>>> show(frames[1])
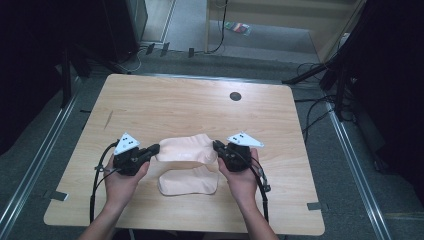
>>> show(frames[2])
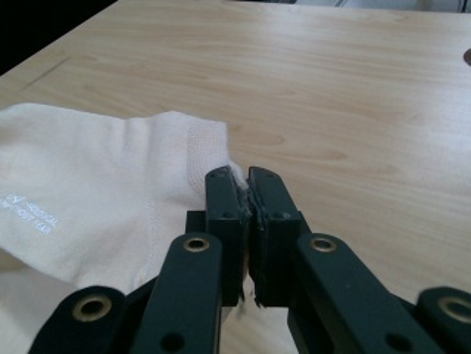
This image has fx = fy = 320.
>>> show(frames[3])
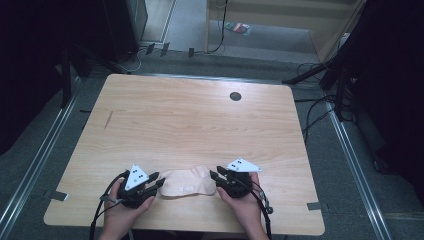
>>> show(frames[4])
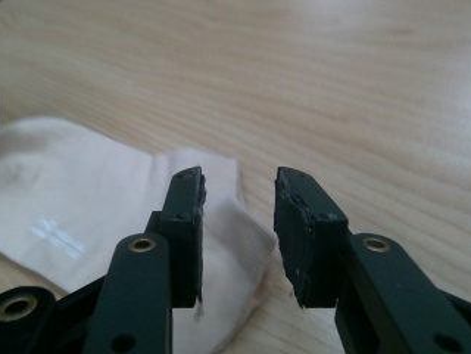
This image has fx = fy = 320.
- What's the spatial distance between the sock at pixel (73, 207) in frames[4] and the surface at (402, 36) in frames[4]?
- Estimated: 233 millimetres.
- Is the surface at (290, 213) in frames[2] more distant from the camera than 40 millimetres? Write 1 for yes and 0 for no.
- 1
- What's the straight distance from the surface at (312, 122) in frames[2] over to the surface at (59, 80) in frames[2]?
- It's about 324 millimetres.
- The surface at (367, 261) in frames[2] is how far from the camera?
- About 191 millimetres.
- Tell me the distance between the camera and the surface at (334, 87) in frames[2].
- 302 millimetres from the camera.
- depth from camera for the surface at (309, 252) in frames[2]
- 70 millimetres.
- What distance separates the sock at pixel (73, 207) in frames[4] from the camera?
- I'd say 170 millimetres.
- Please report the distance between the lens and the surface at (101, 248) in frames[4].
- That's 153 millimetres.
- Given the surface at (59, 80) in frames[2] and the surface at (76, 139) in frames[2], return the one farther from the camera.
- I think the surface at (59, 80) in frames[2].
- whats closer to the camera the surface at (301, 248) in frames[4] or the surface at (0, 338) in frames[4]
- The surface at (0, 338) in frames[4] is nearer.
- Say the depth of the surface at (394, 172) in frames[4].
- The depth is 159 millimetres.
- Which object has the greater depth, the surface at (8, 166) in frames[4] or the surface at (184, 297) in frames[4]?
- Looks like the surface at (8, 166) in frames[4].
